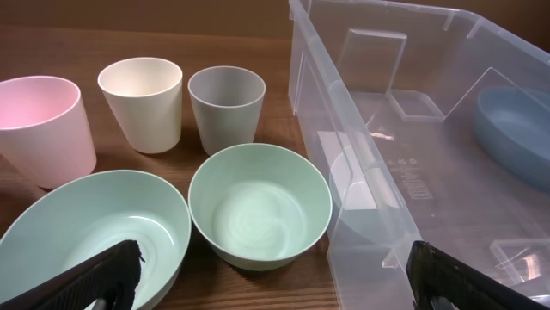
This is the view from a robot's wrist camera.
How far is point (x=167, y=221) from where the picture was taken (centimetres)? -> 24.3 cm
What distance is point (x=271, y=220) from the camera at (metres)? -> 0.268 m
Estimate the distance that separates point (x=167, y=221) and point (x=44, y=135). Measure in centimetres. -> 11.5 cm
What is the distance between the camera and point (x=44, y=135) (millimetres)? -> 213 mm
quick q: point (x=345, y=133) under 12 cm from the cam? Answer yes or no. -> no
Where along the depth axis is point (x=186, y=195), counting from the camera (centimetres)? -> 27.7 cm
